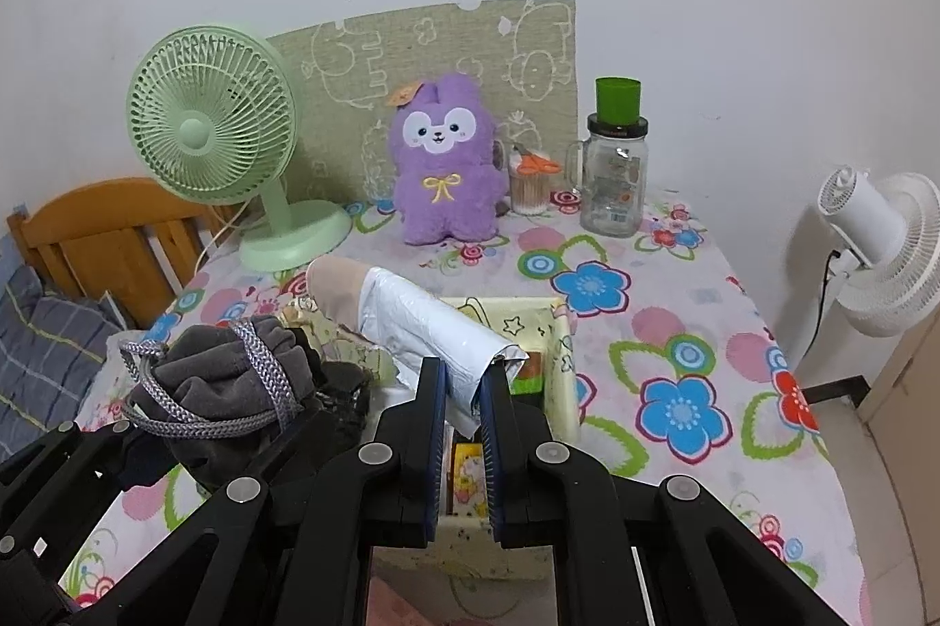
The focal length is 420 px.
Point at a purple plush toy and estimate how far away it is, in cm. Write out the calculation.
Location: (450, 184)
Endpoints: (395, 163), (492, 154)
Size in the image = sqrt((492 - 395)**2 + (163 - 154)**2) = 97 px
Real size ~ 12.0 cm
Depth = focal length * real size / size in the image = 420 * 12.0 / 97 = 52.0 cm
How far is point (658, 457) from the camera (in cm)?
25.4
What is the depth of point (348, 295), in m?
0.153
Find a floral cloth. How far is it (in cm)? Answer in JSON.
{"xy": [686, 384], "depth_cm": 30.2}
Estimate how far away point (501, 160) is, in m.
0.546
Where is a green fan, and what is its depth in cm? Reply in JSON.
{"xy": [210, 107], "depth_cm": 35.0}
